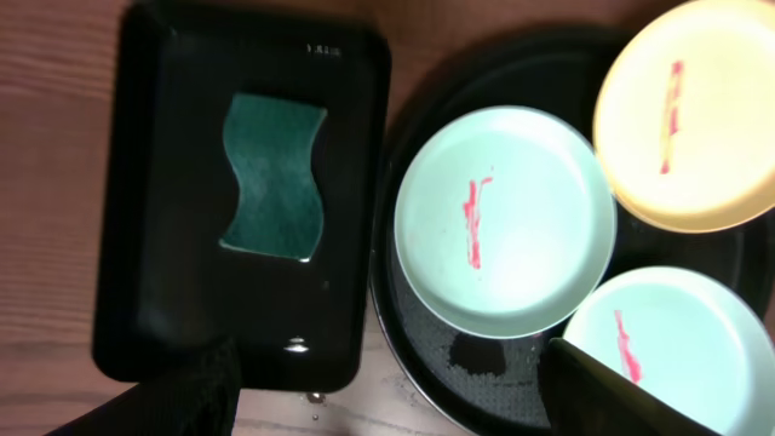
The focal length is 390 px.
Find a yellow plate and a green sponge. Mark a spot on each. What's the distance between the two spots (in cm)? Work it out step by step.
Yellow plate: at (684, 113), depth ~ 32.8 cm
Green sponge: at (273, 125), depth ~ 28.5 cm
Gap in the image plane ~ 33.4 cm
Depth gap = 32.8 - 28.5 = 4.3 cm
Total distance = sqrt(gap in the image plane**2 + depth gap**2) = sqrt(33.4**2 + 4.3**2) = 33.7 cm
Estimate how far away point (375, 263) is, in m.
0.31
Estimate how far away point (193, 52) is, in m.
0.31
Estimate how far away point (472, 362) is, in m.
0.34
